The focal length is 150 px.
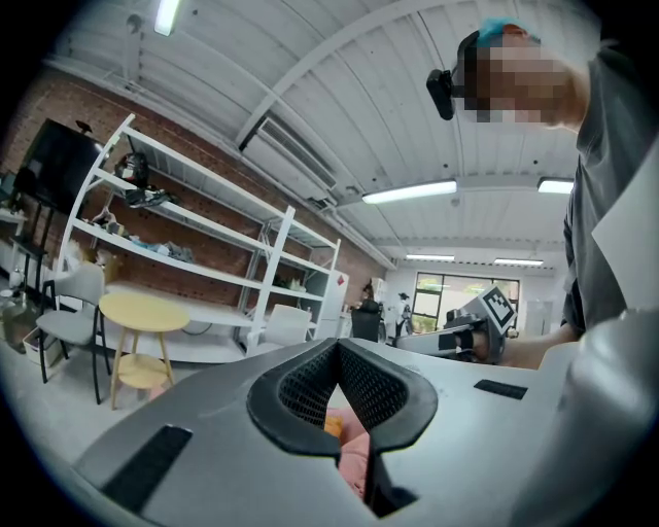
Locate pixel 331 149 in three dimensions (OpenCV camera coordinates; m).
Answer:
(-0.016, -1.334, 1.585)

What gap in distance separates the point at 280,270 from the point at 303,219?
1028 mm

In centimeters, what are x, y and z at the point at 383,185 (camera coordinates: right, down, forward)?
(80.7, -122.9, 224.3)

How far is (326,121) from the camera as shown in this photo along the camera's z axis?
1.406m

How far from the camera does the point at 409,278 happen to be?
5.331m

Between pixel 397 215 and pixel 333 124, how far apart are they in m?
2.112

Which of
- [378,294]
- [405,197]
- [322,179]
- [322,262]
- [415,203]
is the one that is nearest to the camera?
[405,197]

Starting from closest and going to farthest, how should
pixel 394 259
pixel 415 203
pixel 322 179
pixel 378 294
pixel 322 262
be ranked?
pixel 322 179 < pixel 415 203 < pixel 322 262 < pixel 378 294 < pixel 394 259

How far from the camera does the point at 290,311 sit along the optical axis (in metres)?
1.755

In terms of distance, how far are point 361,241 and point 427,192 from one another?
7.270 ft

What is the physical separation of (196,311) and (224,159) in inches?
78.09

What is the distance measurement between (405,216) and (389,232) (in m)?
0.827

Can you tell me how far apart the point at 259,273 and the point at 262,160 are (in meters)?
1.626

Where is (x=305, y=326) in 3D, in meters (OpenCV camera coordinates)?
(-0.310, 0.728, 1.697)

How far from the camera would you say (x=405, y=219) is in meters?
3.005

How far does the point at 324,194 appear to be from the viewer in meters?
2.349

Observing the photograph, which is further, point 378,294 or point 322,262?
point 378,294

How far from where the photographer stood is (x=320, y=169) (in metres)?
1.961

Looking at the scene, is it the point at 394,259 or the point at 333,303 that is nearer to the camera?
the point at 333,303

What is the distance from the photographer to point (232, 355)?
1.378m

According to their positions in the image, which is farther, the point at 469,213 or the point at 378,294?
the point at 378,294

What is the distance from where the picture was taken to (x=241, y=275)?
201.8 centimetres

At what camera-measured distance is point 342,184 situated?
2.496 metres
